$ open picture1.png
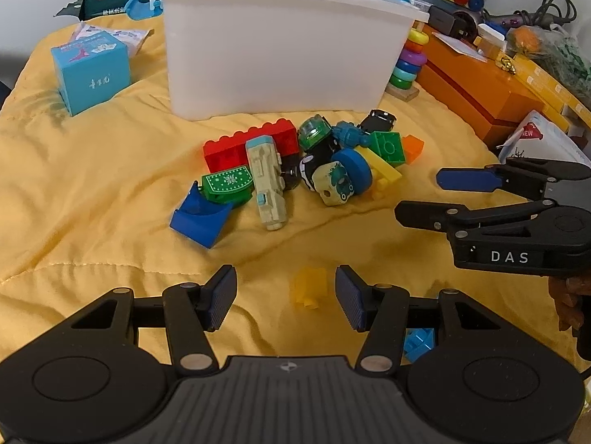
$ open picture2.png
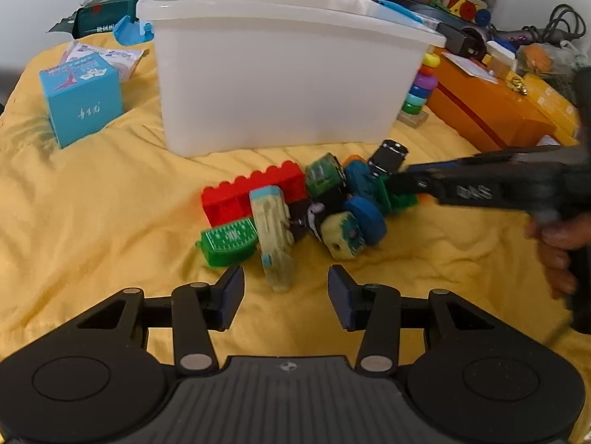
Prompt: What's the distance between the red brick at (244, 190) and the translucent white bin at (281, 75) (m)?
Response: I'd say 0.100 meters.

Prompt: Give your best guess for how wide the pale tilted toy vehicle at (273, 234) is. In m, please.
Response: roughly 0.023 meters

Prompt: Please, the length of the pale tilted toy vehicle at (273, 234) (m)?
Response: 0.067 meters.

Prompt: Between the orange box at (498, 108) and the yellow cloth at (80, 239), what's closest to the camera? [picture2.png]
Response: The yellow cloth is nearer.

